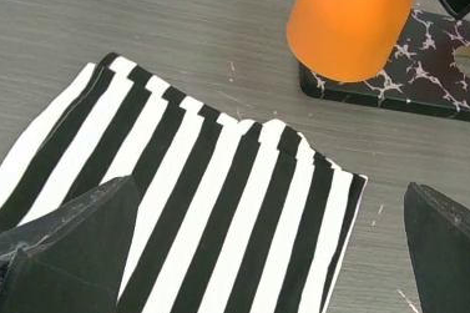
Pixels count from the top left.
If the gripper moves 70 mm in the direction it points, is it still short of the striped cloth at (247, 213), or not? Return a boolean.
True
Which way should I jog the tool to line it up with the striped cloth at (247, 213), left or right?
left
